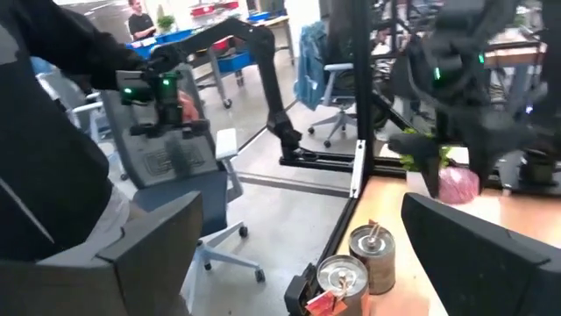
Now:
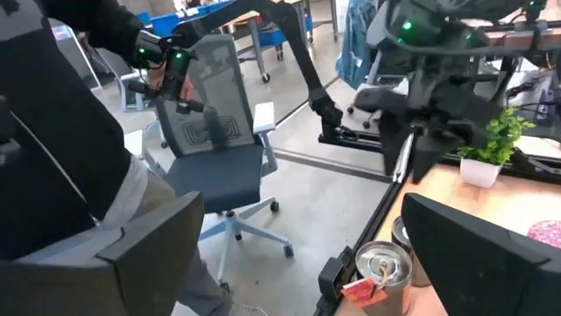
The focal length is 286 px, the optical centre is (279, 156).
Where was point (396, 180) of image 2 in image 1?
[353, 195]
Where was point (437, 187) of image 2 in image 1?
[387, 199]
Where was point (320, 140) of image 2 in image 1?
[281, 163]
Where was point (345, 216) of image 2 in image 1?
[313, 234]
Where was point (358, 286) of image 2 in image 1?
[320, 300]
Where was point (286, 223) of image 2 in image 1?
[255, 247]
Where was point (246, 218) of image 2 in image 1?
[215, 245]
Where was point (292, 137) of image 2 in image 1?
[256, 161]
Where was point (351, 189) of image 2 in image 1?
[316, 207]
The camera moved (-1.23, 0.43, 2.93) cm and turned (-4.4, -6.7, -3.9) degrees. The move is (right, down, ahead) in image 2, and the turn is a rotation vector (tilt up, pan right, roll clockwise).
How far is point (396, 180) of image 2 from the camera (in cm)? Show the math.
In image 1: (353, 195)
Lens distortion: small
With the camera's turn undone = (353, 195) rotated by (4.4, 6.7, 3.9) degrees = (387, 180)
Disparity in x = 387 - 396 = -9 px, too small to triangulate
Estimated depth: about 67.5 cm
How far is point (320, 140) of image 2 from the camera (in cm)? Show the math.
In image 1: (281, 163)
Lens distortion: small
With the camera's turn undone = (281, 163) rotated by (4.4, 6.7, 3.9) degrees = (315, 142)
Disparity in x = 315 - 320 = -5 px, too small to triangulate
Estimated depth: about 89.4 cm
